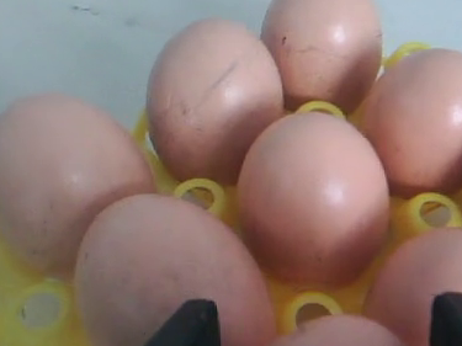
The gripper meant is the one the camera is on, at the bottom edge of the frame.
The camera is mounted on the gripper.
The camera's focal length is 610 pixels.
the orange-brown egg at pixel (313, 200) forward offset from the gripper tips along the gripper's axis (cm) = 3.8
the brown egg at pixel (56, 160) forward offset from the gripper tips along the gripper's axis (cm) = 4.2
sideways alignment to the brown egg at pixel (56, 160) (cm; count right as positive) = -6.5
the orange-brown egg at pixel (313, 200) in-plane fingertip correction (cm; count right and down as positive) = [-0.2, -1.4]
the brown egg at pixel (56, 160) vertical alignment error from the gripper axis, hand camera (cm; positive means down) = -2.3
